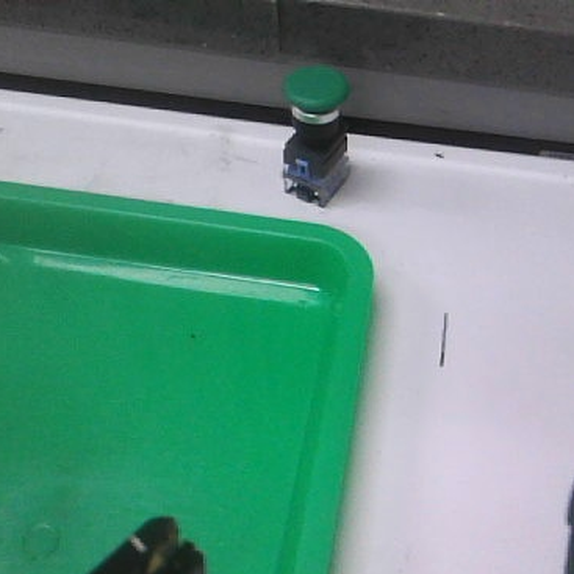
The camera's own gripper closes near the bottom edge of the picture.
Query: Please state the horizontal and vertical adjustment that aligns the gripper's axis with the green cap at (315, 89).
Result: 0.034 m left and 0.059 m up.
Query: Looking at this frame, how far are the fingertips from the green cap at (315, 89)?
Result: 0.372 m.
